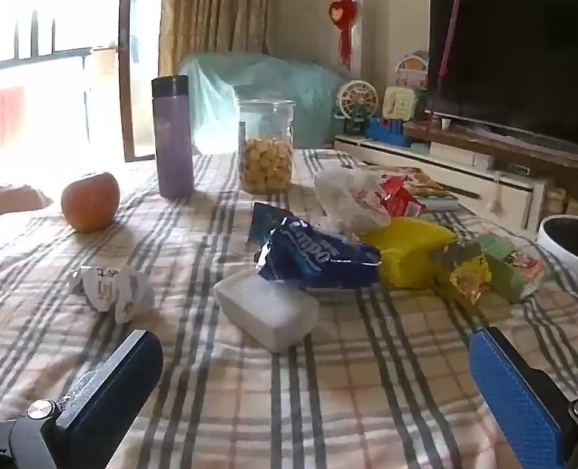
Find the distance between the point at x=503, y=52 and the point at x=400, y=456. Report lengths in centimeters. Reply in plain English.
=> The distance from the point at x=503, y=52 to the point at x=400, y=456 is 177.1 cm.
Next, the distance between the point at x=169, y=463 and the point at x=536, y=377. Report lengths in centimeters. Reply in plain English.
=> The distance of the point at x=169, y=463 from the point at x=536, y=377 is about 19.7 cm.
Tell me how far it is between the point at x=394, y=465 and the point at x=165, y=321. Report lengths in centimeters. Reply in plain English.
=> A straight line from the point at x=394, y=465 to the point at x=165, y=321 would be 21.6 cm long.
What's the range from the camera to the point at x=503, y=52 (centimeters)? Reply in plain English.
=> The distance from the camera to the point at x=503, y=52 is 135.3 cm.
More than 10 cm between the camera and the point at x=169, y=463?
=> Yes.
